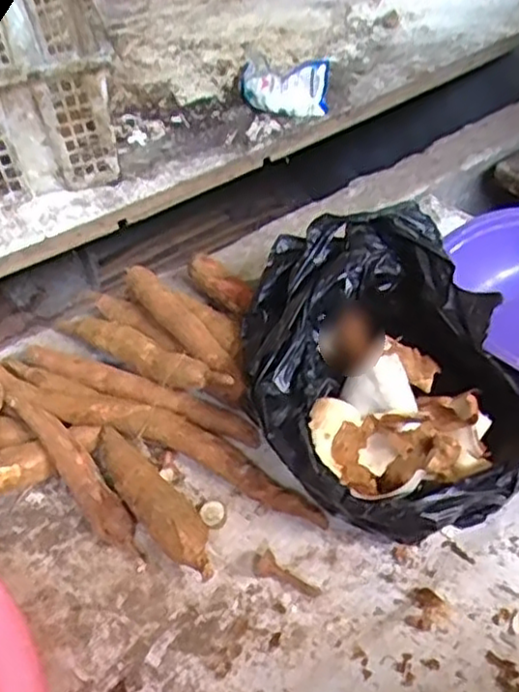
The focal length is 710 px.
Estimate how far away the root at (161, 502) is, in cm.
56.9
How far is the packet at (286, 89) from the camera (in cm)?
97.0
